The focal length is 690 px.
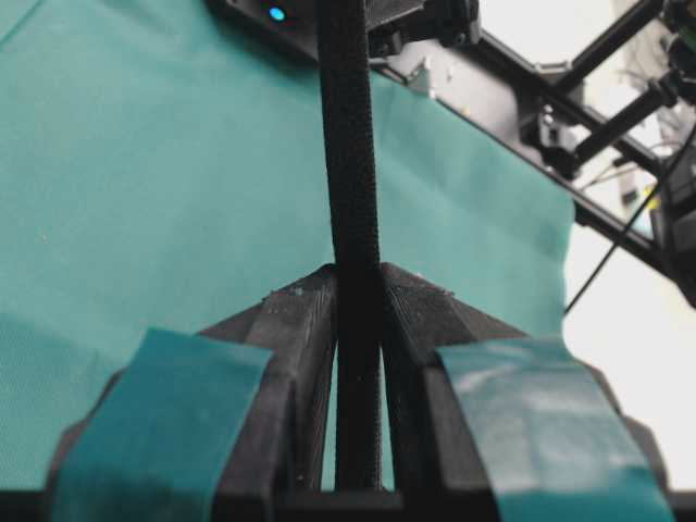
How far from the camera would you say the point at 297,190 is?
20.61 inches

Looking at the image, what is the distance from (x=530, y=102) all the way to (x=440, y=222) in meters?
0.38

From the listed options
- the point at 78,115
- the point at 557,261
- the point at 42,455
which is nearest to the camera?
the point at 42,455

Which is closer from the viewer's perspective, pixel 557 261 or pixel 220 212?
pixel 220 212

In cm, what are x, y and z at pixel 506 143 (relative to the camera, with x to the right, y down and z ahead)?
(19.6, -13.2, 80.4)

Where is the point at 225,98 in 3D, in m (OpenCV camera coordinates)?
(-0.086, -0.122, 0.534)

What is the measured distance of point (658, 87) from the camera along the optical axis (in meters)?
0.80

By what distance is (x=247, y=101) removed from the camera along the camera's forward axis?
547mm

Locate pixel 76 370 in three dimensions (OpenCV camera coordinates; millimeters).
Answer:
(-132, 58, 350)

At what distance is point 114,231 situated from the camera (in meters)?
0.41

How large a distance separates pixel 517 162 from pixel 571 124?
26.5cm

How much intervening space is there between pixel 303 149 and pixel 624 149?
649 millimetres

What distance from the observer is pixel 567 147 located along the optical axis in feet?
2.89

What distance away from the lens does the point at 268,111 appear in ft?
1.82

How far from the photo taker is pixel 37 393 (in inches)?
13.08

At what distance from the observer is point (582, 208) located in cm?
80.9

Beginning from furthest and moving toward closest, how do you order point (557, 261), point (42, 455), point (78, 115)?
1. point (557, 261)
2. point (78, 115)
3. point (42, 455)

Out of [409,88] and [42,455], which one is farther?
[409,88]

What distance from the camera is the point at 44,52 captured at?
1.491 feet

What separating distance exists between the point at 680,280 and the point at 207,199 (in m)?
0.59

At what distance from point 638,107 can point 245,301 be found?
60.3cm

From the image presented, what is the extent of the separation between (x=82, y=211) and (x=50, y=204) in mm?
18

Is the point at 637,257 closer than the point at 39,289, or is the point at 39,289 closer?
the point at 39,289
